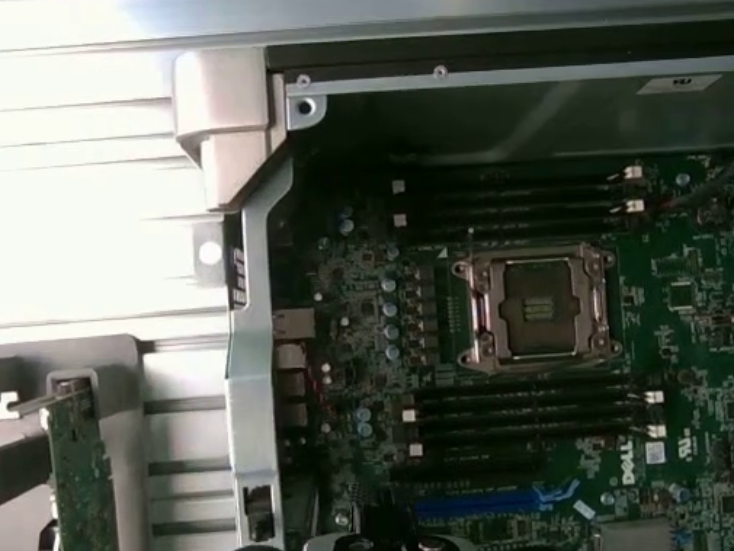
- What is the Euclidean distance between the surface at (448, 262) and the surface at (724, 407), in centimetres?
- ~19.5 centimetres
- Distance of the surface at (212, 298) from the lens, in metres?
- The surface at (212, 298) sits about 0.368 metres away.
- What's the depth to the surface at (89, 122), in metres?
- Maybe 0.375 metres.
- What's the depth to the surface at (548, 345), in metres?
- Around 0.352 metres.
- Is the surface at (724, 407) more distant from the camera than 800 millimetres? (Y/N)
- N
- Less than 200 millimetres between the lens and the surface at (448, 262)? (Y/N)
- N
